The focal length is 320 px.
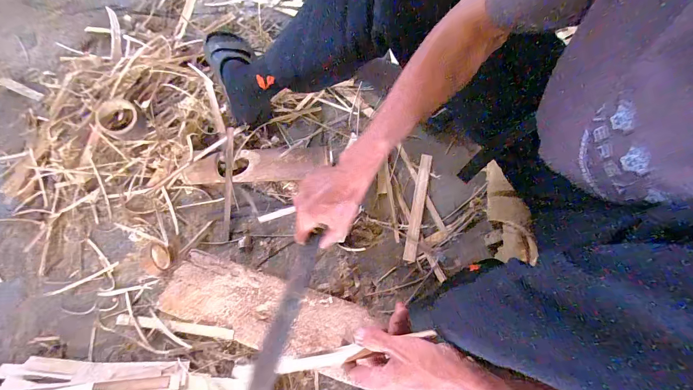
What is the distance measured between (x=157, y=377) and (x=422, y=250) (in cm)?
51.6

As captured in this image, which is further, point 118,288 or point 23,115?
point 23,115

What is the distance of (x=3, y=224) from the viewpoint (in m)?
0.646

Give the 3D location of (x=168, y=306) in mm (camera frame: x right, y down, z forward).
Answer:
(-315, 196, 560)

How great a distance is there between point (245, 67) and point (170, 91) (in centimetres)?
17.5

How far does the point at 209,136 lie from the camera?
703 mm

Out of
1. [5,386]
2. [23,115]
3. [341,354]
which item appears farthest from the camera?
[23,115]

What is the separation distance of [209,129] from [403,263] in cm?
51.1

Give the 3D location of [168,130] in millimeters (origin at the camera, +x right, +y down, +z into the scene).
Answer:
(-402, -146, 715)

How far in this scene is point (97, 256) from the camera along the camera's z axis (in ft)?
2.060

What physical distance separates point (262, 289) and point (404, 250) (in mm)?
276

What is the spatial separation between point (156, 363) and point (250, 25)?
78.7 centimetres

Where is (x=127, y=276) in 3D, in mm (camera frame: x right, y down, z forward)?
(-424, 157, 613)

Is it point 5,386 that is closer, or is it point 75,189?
point 5,386

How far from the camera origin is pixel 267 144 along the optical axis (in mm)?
685

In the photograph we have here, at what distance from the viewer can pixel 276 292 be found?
55.7 centimetres

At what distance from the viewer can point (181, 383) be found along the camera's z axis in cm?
52.9

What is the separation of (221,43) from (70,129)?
0.382m

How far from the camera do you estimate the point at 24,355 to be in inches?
22.36

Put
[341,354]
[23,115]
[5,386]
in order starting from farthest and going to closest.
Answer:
[23,115]
[5,386]
[341,354]

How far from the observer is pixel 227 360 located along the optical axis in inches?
21.77

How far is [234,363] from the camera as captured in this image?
21.63 inches

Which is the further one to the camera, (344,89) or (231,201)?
(344,89)
